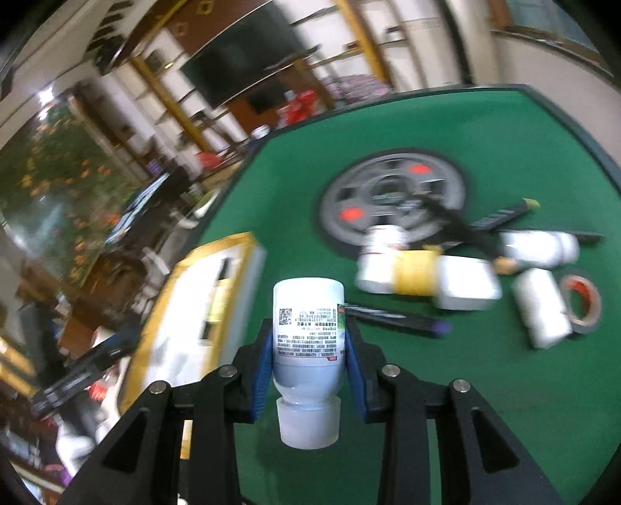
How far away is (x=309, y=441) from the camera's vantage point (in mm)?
87

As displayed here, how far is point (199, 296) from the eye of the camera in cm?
33.4

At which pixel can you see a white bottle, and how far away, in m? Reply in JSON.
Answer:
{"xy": [308, 330], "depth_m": 0.096}

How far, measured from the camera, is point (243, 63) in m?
1.580

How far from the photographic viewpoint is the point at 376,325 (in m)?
0.207

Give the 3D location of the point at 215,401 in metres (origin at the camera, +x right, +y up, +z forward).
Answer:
(-0.029, -0.043, 0.061)

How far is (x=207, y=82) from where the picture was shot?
5.788 ft

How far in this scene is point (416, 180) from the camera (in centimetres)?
28.9

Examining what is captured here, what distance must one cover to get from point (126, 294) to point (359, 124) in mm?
2110

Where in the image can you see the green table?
(504, 408)

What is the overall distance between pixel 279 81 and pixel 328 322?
244.7cm

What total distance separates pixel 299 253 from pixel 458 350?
223 mm

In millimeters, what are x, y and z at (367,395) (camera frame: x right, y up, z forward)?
(19, -43, 66)

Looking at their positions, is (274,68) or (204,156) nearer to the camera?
(274,68)

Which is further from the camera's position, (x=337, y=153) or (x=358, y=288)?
(x=337, y=153)

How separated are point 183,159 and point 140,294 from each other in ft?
6.130

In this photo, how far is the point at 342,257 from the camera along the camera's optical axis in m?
0.275

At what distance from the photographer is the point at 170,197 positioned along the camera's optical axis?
158.9 cm

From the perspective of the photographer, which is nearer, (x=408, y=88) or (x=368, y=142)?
(x=368, y=142)
